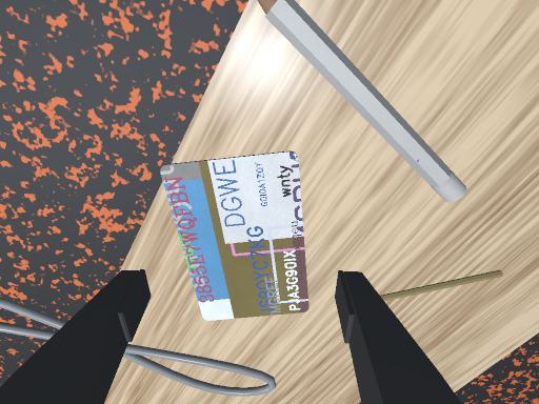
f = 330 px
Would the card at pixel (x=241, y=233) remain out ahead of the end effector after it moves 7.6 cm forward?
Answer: nope
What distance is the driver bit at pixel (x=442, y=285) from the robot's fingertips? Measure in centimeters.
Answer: about 10.2 cm
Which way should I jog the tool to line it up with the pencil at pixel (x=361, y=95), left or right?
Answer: right
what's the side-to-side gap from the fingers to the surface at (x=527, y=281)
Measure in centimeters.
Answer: right by 13.4 cm
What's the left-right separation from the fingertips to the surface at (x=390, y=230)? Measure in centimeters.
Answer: right by 6.2 cm
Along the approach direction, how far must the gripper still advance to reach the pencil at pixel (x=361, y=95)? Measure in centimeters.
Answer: about 2.8 cm
